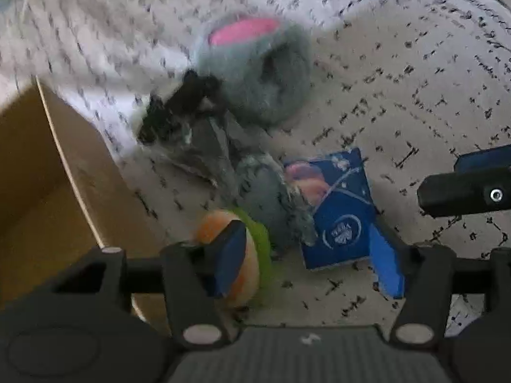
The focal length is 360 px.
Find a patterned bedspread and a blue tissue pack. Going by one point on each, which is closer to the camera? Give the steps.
Patterned bedspread: at (434, 68), depth ≈ 32.4 cm
Blue tissue pack: at (344, 216), depth ≈ 22.4 cm
Compare the depths: 22.4 < 32.4
Closer: blue tissue pack
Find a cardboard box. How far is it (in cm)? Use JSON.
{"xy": [36, 191], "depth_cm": 22.8}
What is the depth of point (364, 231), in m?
0.223
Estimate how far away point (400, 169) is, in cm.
27.4
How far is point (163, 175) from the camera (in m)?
0.260
